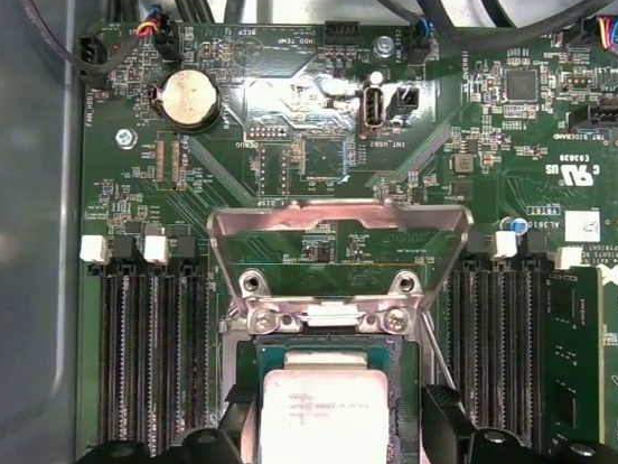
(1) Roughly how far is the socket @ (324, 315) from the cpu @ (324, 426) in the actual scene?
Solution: 37 millimetres
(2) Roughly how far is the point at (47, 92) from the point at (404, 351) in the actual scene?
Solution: 151 millimetres
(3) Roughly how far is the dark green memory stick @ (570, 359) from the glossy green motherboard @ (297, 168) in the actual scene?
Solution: 112 millimetres
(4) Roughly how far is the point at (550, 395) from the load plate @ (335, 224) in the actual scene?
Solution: 96 millimetres
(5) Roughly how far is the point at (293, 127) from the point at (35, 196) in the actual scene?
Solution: 89 millimetres
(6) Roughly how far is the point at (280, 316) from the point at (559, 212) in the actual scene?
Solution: 111 millimetres
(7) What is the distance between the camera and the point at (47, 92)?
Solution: 146 millimetres
